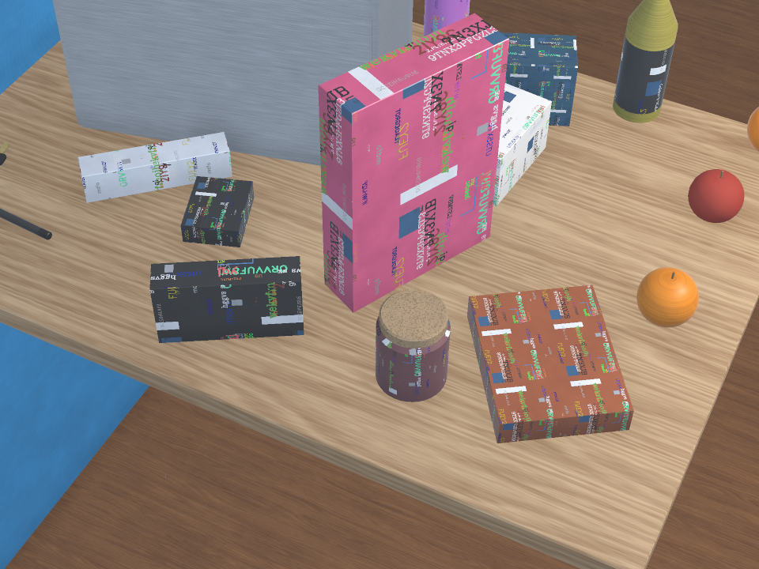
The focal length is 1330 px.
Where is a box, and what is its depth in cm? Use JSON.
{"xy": [154, 167], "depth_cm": 161.4}
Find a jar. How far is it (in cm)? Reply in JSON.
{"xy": [412, 345], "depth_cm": 135.1}
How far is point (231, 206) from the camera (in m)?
1.58
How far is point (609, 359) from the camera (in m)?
1.42
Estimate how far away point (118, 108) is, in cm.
168.4
